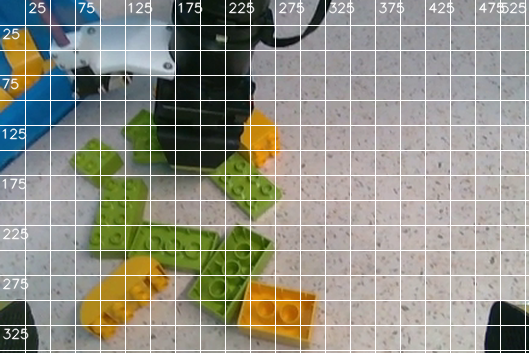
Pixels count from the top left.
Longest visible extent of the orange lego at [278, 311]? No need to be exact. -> About 5 cm
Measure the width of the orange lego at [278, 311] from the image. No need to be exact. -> About 3 cm
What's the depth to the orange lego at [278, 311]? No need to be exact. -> About 31 cm
